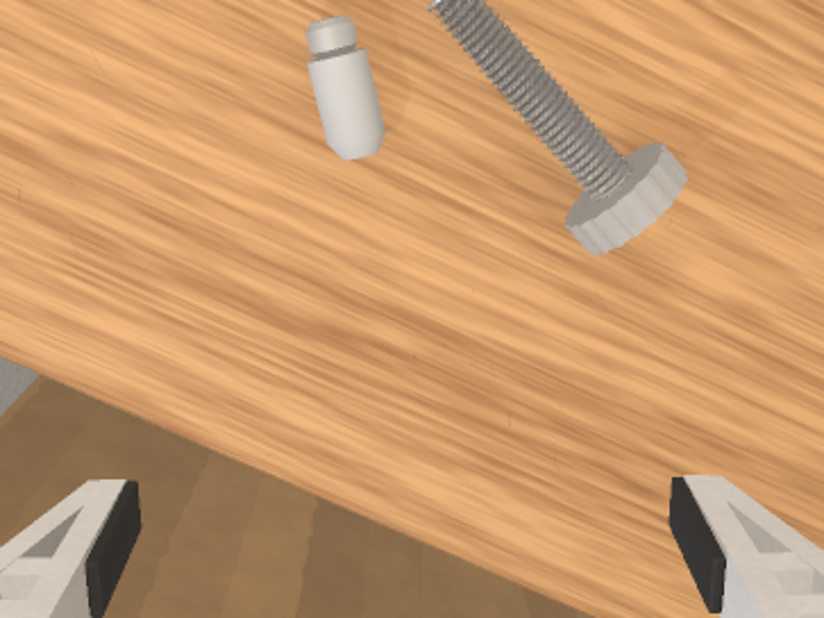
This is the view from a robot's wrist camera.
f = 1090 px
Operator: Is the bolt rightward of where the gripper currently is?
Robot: yes
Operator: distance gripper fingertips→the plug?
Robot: 29.8 cm
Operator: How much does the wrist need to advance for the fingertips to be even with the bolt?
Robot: 28.8 cm
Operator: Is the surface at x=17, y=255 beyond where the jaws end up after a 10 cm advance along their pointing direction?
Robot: yes
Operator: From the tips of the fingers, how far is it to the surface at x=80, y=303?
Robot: 35.9 cm
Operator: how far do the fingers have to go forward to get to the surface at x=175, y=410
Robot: 32.0 cm
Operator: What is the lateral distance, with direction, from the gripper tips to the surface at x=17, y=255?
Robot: 16.1 cm left
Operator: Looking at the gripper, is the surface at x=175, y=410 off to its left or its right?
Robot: left
